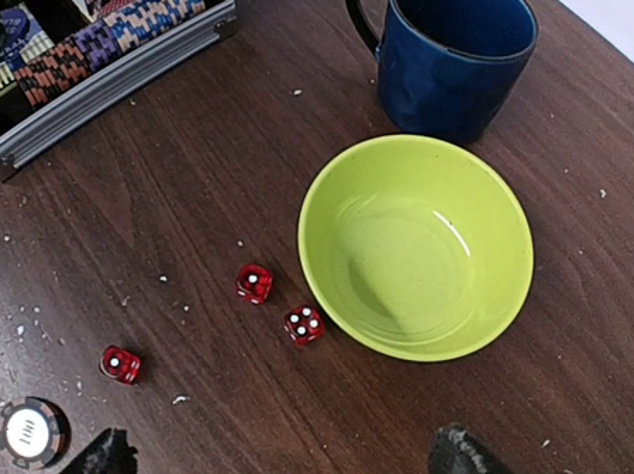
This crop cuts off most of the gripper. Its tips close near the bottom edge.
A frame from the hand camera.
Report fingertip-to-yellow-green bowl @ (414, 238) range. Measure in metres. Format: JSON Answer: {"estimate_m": 0.175}
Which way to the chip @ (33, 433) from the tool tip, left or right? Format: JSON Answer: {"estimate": "left"}
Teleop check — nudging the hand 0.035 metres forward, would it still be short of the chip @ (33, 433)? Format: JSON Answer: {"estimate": true}
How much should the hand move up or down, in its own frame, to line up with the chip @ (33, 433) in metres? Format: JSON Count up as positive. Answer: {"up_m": -0.109}
